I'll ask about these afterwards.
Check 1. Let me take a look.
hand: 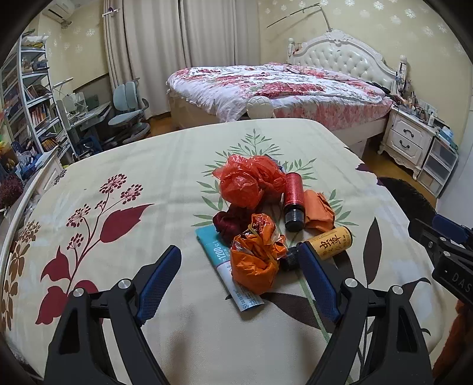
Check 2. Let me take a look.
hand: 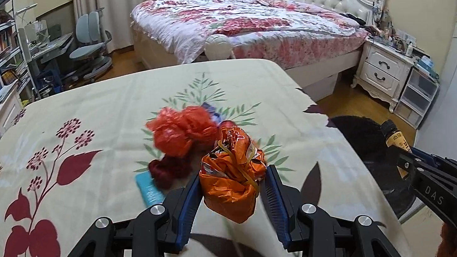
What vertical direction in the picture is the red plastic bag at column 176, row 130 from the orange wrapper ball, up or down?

Up

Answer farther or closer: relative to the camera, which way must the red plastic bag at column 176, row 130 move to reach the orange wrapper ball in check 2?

Closer

